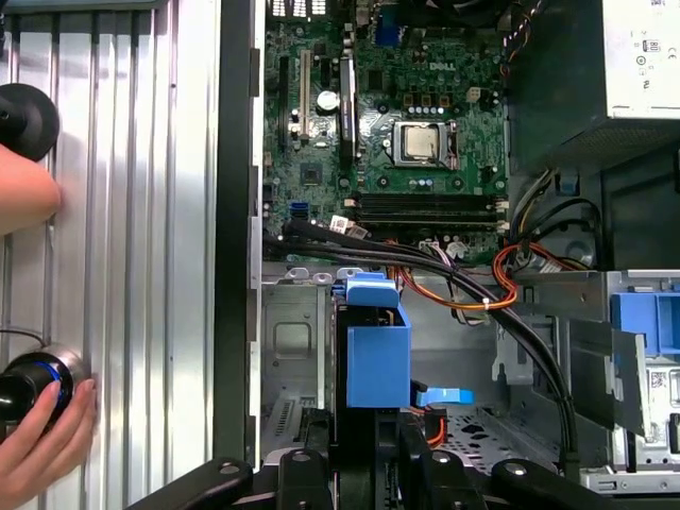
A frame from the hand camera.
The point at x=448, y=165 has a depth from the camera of 41.6 cm.
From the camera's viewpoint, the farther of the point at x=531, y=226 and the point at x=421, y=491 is the point at x=531, y=226.
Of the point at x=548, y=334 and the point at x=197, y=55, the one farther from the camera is the point at x=197, y=55.
